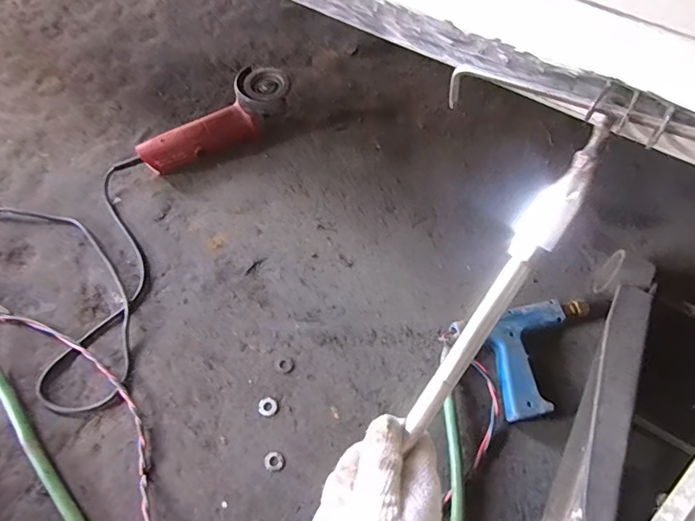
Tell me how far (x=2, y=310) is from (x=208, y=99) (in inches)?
19.81

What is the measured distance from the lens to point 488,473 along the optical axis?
0.607m

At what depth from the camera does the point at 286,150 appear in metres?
0.832

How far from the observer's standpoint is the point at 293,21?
101.4 cm

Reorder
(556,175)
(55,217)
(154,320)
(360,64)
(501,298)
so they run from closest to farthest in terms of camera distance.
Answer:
(501,298) → (154,320) → (55,217) → (556,175) → (360,64)

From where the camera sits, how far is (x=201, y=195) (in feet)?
2.576

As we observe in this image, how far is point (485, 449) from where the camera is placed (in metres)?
0.614

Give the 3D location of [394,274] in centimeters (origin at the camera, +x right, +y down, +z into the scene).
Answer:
(7.5, 2.3, 74.2)

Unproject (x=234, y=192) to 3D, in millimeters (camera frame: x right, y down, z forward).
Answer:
(-193, -117, 790)

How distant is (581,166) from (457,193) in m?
0.540

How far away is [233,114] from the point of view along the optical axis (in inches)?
30.75

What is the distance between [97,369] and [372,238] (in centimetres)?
45.2

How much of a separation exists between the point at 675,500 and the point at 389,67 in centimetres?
85.0

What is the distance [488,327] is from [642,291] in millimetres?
471

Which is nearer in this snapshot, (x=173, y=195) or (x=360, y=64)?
(x=173, y=195)

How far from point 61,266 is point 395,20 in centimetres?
64.2

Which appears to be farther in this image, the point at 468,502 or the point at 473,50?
the point at 468,502

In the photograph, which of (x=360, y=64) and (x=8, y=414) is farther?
(x=360, y=64)

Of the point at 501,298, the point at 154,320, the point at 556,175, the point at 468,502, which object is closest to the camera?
the point at 501,298

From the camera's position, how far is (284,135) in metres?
0.846

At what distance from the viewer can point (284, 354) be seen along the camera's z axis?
2.185ft

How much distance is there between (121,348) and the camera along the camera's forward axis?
65.7 cm

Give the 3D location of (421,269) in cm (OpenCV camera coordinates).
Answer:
(12.0, 1.5, 74.9)
